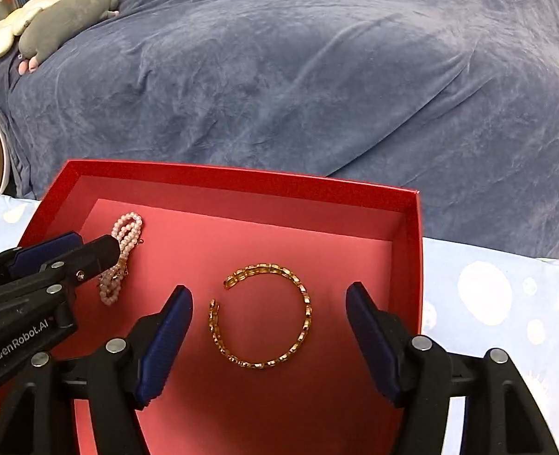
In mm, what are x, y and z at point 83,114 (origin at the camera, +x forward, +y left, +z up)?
(603, 541, 306)

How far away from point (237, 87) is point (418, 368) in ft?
1.832

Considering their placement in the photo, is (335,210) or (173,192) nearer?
(335,210)

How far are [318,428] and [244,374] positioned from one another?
0.050 metres

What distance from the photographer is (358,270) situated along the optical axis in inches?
6.47

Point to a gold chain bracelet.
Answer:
[263,317]

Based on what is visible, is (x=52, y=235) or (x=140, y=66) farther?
(x=140, y=66)

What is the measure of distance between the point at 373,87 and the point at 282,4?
0.913ft

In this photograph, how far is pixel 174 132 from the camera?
614 mm

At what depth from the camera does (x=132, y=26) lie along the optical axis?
564 mm

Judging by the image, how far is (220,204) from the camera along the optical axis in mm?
182

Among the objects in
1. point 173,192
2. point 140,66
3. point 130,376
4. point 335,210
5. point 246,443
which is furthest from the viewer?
point 140,66

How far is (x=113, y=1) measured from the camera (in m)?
0.697

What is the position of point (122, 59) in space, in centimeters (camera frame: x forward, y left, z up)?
(50.6, 36.6, 39.0)

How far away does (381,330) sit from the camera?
0.280 feet

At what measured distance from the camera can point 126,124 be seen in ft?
2.043

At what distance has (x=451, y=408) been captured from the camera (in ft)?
0.381

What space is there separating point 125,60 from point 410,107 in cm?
62.8

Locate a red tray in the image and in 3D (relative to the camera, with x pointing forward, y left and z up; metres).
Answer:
[249,177], at (0.160, 0.017, 0.029)
